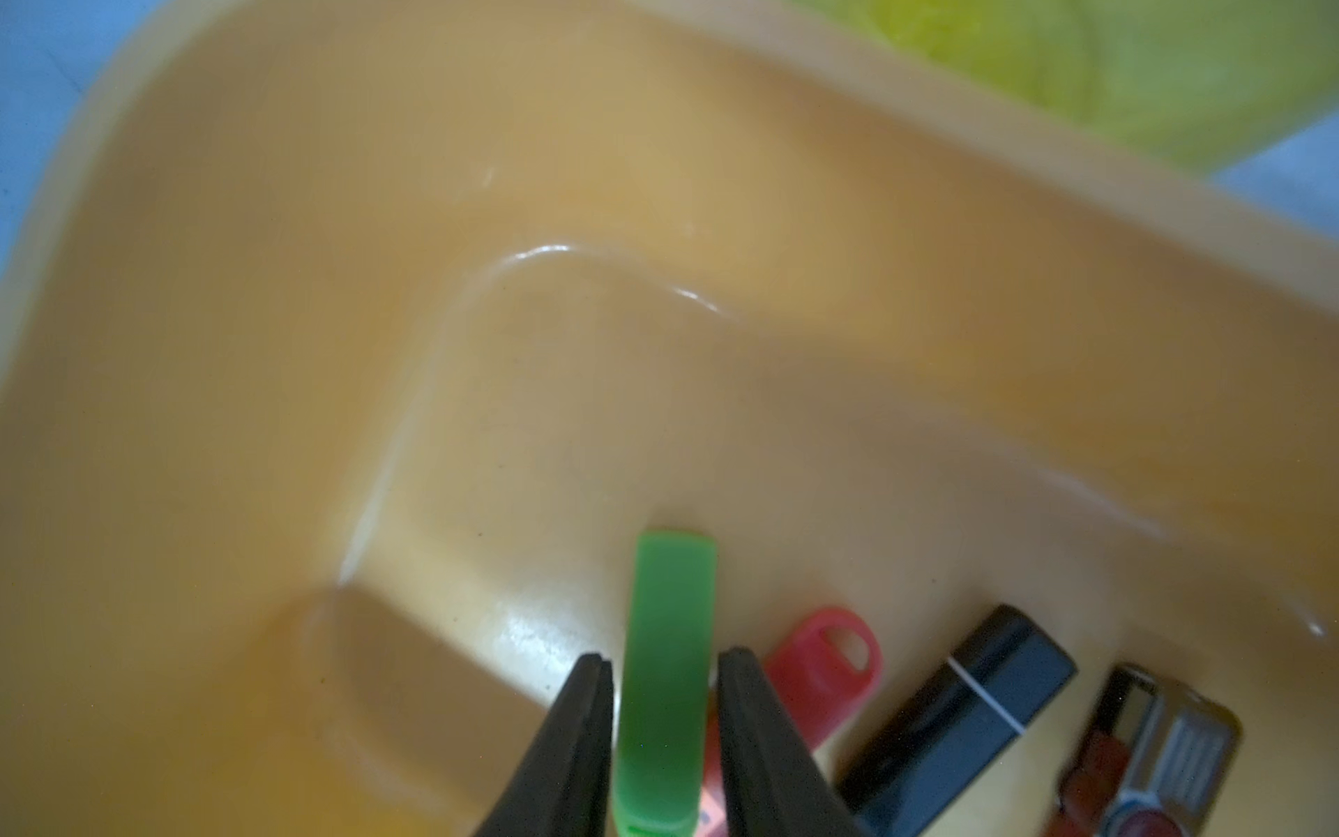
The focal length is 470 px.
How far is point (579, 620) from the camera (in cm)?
11.4
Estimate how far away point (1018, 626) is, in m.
0.10
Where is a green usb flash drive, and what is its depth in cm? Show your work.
Location: (666, 652)
Endpoints: (622, 681), (708, 689)
Size in pixels = sqrt((708 - 622)^2 + (689 - 681)^2) = 86 px
True size ≈ 1.7 cm
Depth = focal length * true size / size in pixels = 470 * 1.7 / 86 = 9.3 cm
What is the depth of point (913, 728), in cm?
9.9
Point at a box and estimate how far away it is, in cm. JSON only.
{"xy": [217, 217], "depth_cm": 7.5}
